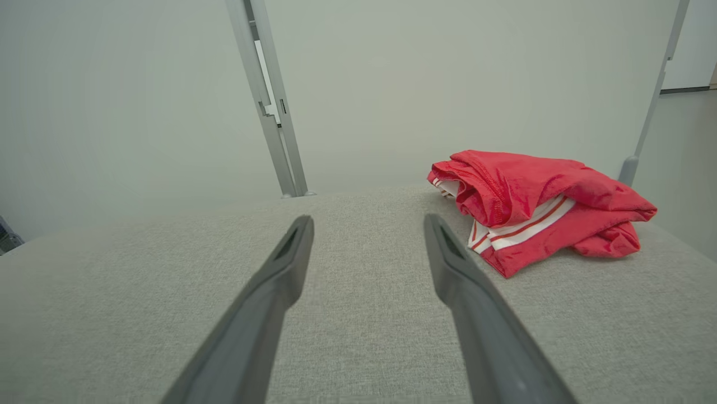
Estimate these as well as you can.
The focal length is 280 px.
Depth of the surface at 317,124 from the viewer?
Answer:
72.9 cm
quick check: the surface at 156,282 or the surface at 550,237 closer to cam?
Answer:
the surface at 550,237
Quick one: depth of the surface at 368,353?
Answer:
21.6 cm
If I'm looking through this camera, how far away is the surface at 609,105?
Answer:
70.1 cm
Depth estimate for the surface at 468,62, please.
Answer:
65.8 cm
How far away from the viewer does the surface at 172,347 sit?
Answer:
24.0 cm
What's the distance between the surface at 172,347 and the surface at 317,124?
Answer:
59.3 cm
